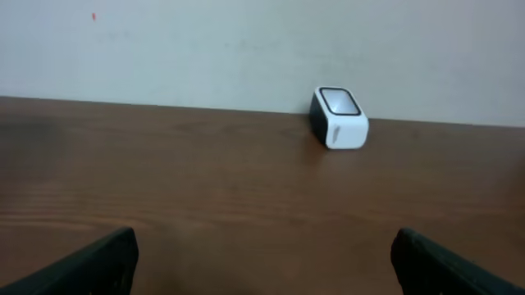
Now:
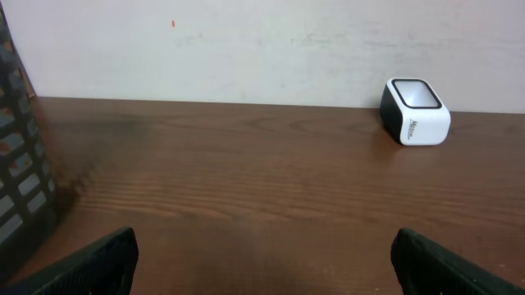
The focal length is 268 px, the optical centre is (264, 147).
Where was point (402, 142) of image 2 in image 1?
[328, 146]
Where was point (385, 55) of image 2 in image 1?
[313, 65]
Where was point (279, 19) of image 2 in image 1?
[211, 23]
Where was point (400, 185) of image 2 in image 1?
[324, 186]
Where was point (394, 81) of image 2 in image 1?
[321, 89]
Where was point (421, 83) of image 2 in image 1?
[344, 92]
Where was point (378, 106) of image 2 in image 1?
[307, 112]
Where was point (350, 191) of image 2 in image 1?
[278, 194]
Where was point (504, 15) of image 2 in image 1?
[407, 38]
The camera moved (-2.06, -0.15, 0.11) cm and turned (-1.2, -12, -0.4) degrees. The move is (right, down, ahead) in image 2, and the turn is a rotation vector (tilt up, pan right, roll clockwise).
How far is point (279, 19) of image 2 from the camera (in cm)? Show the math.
In image 1: (211, 23)
Lens distortion: small
Corrected for the turn = (211, 23) rotated by (1.2, 12, 0.4) degrees = (268, 18)
Shift in x = 268 − 279 = -11 px
Pixels from centre = 268 − 264 = 4 px
Depth = (focal length × move right − pixels from centre × move ahead) ÷ shift = (268 × (-2.06) − 4 × 0.11) ÷ (-11) = (-552.08 − 0.44) ÷ (-11) = -552.52 ÷ (-11) = 50.2 cm
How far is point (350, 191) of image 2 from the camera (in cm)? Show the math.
In image 1: (278, 194)
Lens distortion: small
Corrected for the turn = (278, 194) rotated by (1.2, 12, 0.4) degrees = (335, 190)
Shift in x = 335 − 350 = -15 px
Pixels from centre = 335 − 264 = 71 px
Depth = (focal length × move right − pixels from centre × move ahead) ÷ shift = (268 × (-2.06) − 71 × 0.11) ÷ (-15) = (-552.08 − 7.81) ÷ (-15) = -559.89 ÷ (-15) = 37.3 cm
